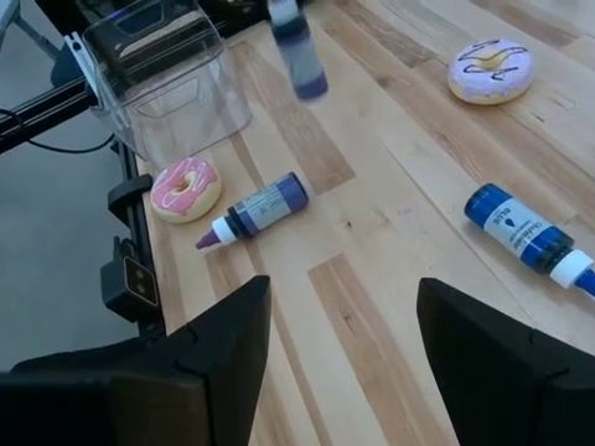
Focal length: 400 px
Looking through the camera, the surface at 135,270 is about 380 millimeters away.
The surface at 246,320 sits 79 millimeters from the camera.
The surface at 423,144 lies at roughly 414 millimeters from the camera.
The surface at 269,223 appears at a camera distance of 398 millimeters.
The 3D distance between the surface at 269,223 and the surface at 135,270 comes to 133 millimeters.
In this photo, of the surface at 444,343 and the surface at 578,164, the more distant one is the surface at 578,164.
